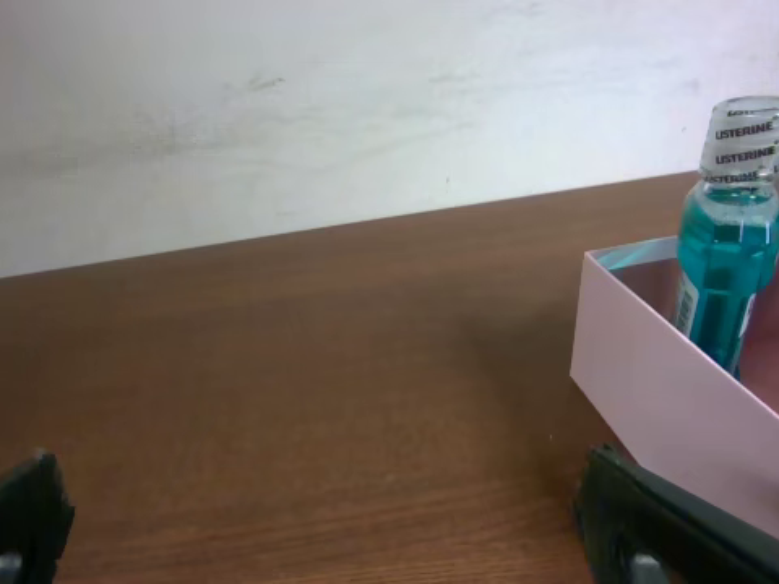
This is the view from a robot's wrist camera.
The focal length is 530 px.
At which pixel can you see a mouthwash bottle, and how far away, in centimeters? Don't guess: give "none" if it isn't shown.
(731, 244), 23.5cm
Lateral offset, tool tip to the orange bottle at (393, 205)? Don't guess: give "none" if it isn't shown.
none
